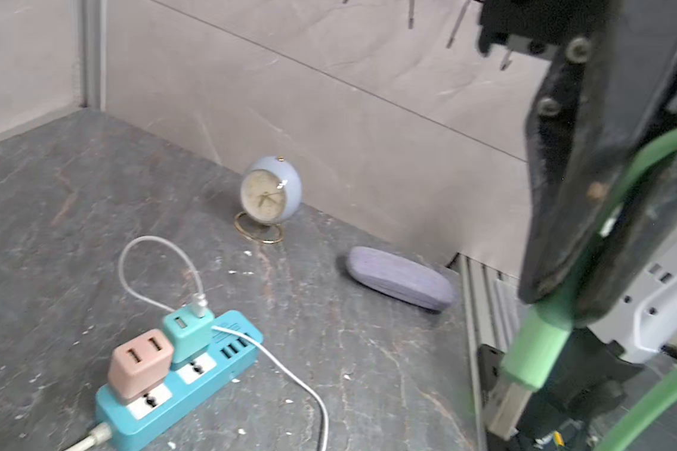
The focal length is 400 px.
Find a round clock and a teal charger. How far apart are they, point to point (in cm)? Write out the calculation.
Round clock: at (269, 191), depth ≈ 55.6 cm
Teal charger: at (188, 336), depth ≈ 33.0 cm
Gap across the image ≈ 16.9 cm
Depth gap = 55.6 − 33.0 = 22.6 cm
Straight-line distance = √(gap across the image² + depth gap²) = √(16.9² + 22.6²) = 28.2 cm
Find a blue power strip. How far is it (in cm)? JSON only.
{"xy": [167, 410], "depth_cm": 32.6}
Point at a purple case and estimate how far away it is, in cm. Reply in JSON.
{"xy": [398, 278], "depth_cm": 55.6}
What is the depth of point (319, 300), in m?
0.521
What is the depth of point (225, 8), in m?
0.633
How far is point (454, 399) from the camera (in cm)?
46.6
